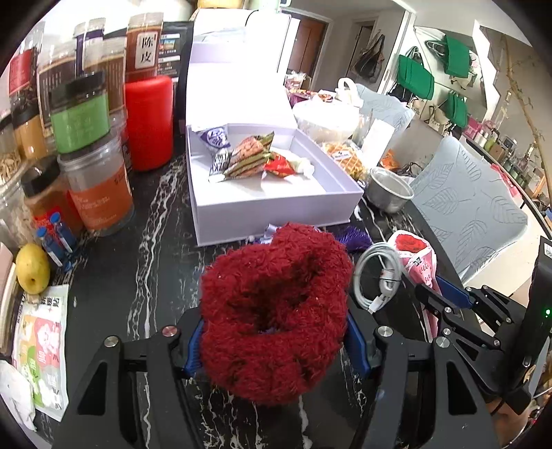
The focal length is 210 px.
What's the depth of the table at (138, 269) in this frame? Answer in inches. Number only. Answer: 7.4
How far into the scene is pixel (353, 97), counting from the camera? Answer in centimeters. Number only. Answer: 48.0
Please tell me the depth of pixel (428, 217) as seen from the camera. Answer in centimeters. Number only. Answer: 55.2
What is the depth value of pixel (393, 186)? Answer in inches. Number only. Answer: 14.7
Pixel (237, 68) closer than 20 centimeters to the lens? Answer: no
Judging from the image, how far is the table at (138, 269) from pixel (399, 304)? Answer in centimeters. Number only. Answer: 31.0
